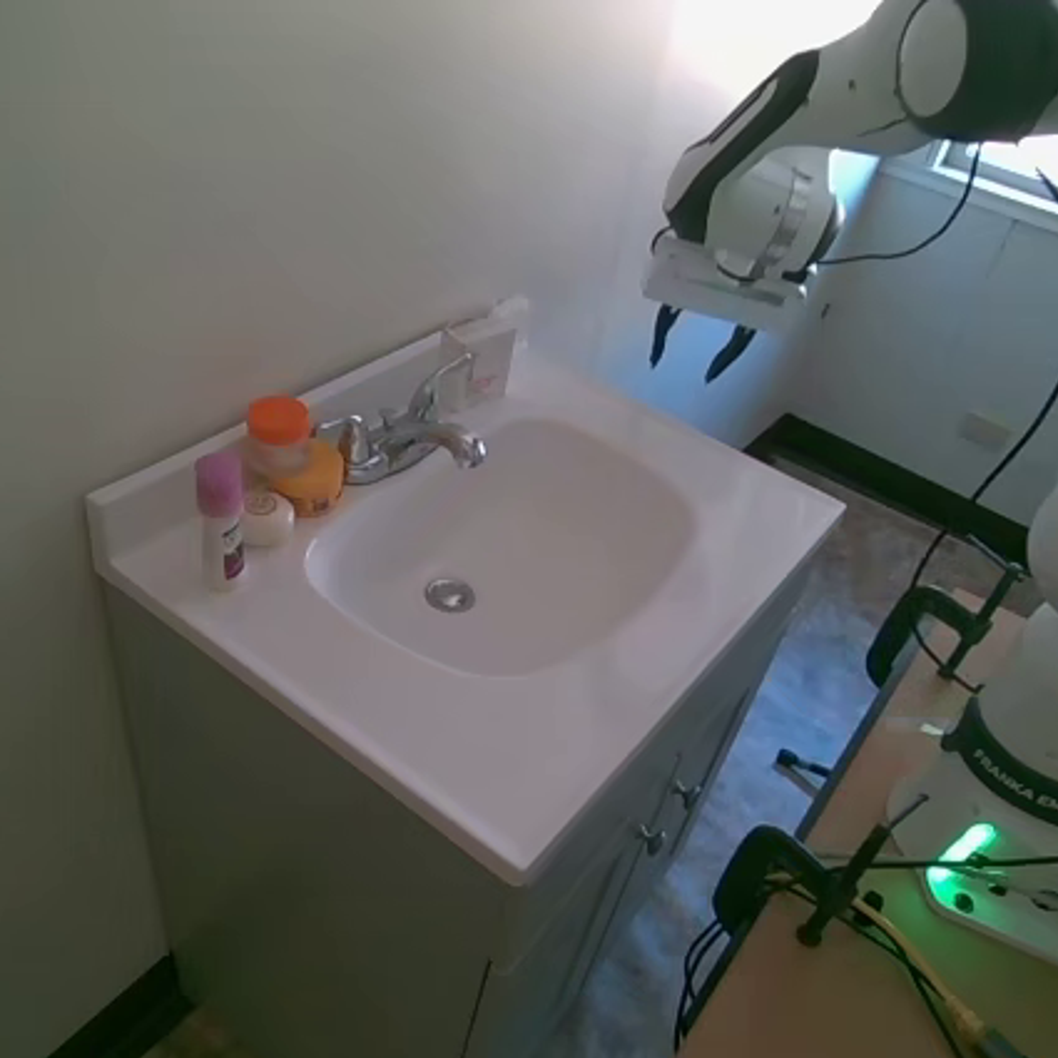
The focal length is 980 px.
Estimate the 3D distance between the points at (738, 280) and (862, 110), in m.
0.354
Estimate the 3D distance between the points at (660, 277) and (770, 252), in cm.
18.1
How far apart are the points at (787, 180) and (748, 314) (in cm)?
22.4
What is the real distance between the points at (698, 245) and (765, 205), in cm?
7.4
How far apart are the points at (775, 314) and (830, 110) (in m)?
0.391
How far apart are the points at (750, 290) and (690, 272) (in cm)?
7.7
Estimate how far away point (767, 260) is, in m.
1.021
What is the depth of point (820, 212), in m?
0.986
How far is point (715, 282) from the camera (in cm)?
117.1
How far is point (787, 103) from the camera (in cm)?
83.3
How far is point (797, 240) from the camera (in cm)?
99.6
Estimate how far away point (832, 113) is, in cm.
81.5
